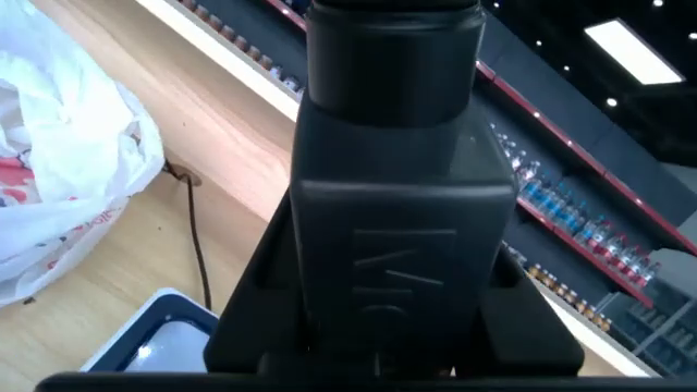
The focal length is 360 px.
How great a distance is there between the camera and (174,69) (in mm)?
507

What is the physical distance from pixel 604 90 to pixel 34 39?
8.784 feet

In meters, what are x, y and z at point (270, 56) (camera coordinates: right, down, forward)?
(-0.398, -0.749, 1.880)

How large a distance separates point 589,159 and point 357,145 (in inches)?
88.86

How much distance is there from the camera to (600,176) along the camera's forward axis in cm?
191.3

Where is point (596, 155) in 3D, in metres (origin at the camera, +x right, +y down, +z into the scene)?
(1.504, -0.253, 2.110)

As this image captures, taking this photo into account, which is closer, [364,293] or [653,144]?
[364,293]

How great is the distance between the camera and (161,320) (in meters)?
0.189

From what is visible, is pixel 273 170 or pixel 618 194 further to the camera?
pixel 618 194

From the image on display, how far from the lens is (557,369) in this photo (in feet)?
0.207

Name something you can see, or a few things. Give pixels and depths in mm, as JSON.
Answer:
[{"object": "scanner", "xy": [153, 339], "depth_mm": 179}, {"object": "black bottle", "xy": [393, 207], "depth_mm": 57}, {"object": "shopping bag", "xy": [66, 184], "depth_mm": 305}]

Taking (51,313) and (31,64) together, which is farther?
(31,64)

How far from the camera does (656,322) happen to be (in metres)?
2.386

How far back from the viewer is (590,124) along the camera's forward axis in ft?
6.940

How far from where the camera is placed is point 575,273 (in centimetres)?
212.9

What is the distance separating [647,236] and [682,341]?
891 millimetres

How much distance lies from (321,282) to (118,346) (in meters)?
0.150

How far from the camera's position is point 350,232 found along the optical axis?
2.36 inches
